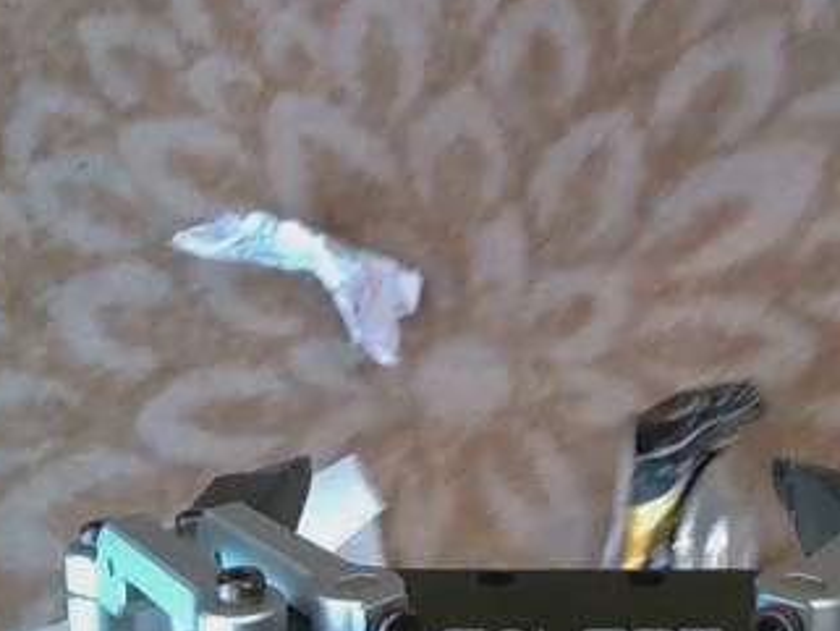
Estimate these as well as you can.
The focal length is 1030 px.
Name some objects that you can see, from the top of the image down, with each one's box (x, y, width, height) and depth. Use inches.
crumpled silver wrapper: [170, 212, 254, 155], 13.7 in
black yellow snack wrapper: [607, 382, 157, 186], 10.7 in

